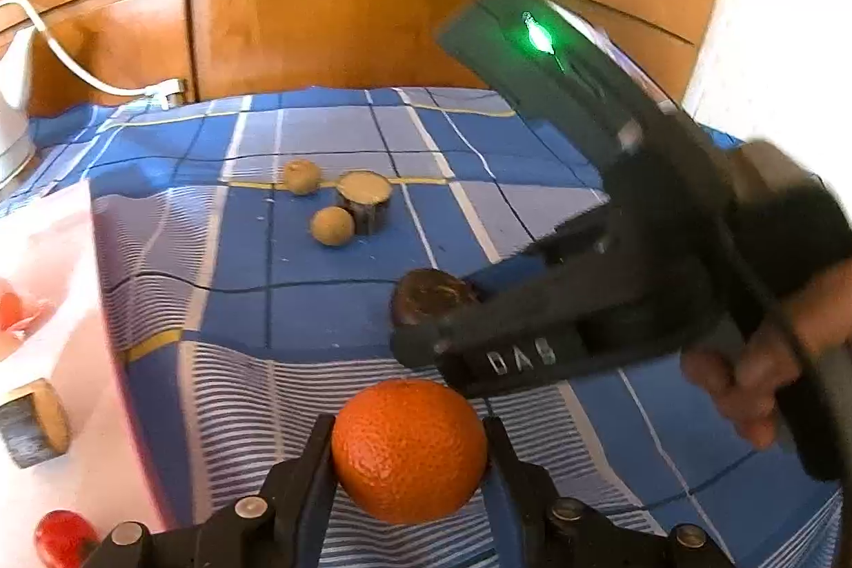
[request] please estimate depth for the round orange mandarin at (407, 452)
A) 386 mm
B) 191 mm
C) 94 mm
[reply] C
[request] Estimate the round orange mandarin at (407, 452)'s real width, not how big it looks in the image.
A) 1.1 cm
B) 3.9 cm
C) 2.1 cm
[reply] B
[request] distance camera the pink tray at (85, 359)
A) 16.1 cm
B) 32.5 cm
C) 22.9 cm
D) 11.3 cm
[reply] A
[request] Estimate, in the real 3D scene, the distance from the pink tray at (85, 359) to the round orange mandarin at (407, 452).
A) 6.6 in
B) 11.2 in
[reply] A
